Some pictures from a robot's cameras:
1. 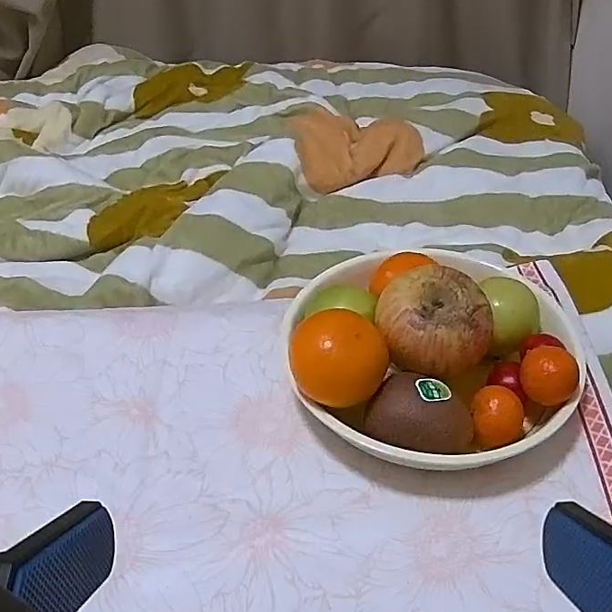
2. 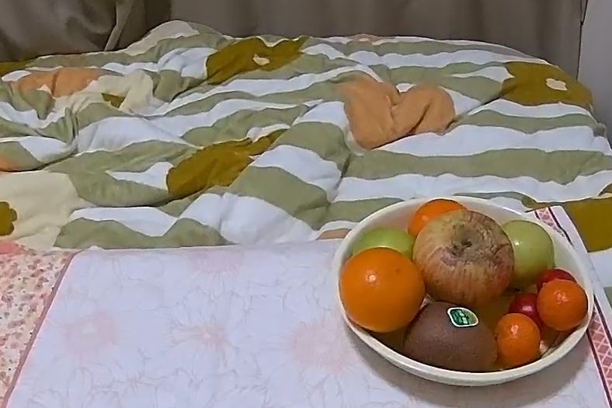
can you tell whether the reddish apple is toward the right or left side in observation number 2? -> right
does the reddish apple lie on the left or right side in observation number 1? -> right
